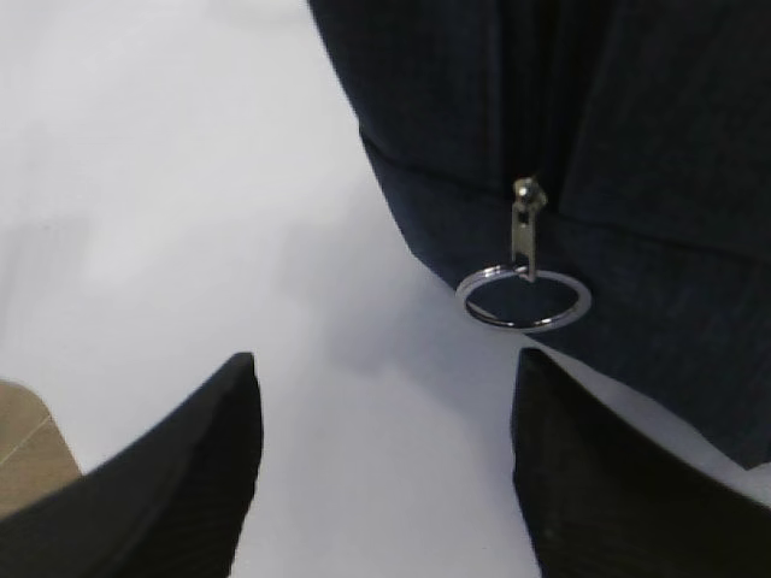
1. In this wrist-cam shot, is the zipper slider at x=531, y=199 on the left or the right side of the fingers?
right
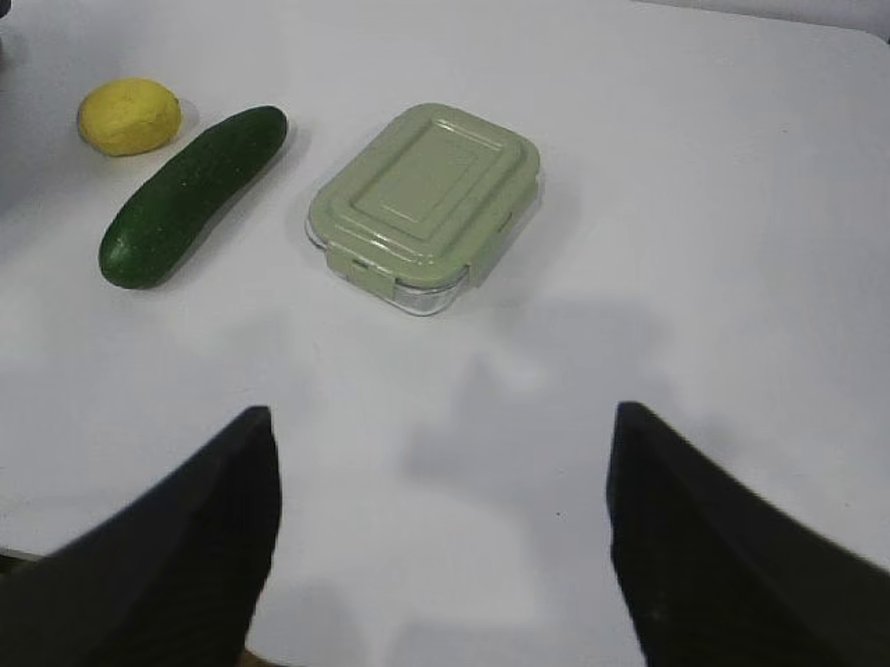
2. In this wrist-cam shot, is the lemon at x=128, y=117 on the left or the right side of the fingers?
left
